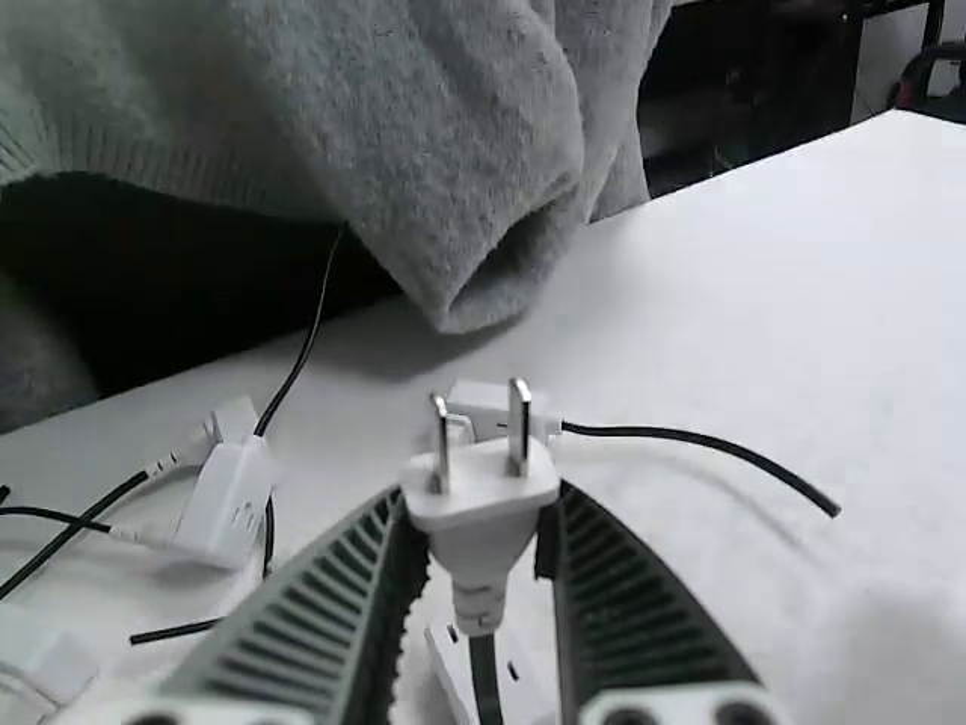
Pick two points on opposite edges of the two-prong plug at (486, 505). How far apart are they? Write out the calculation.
Actual span ≈ 2.4 cm
Edge pixels: (420, 528), (559, 481)
Span in pixels = √((559 - 420)² + (528 - 481)²) = 147 px
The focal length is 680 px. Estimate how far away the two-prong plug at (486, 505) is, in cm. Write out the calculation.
Distance from the camera = focal length · actual span / span in pixels = 680 · 2.4 / 147 = 11.1 cm
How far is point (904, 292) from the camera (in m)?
0.375
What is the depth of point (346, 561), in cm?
10.0
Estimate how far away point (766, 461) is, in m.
0.276
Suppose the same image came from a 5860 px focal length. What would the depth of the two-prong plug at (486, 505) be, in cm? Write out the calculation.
Distance from the camera = focal length · actual span / span in pixels = 5860 · 2.4 / 147 = 95.7 cm
